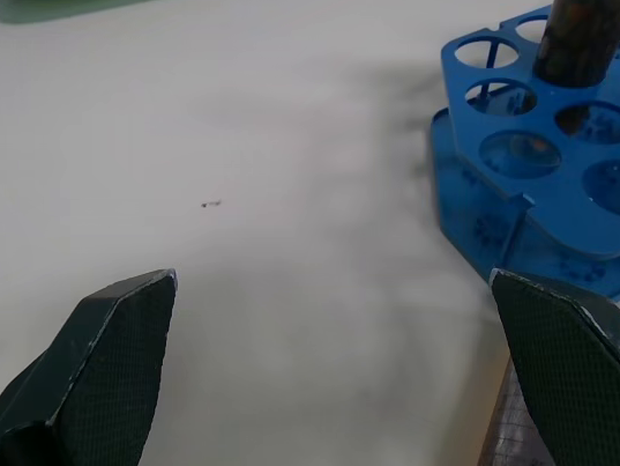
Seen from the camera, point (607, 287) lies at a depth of 170 millimetres.
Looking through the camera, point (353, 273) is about 185 millimetres away.
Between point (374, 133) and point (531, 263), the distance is 105 millimetres.
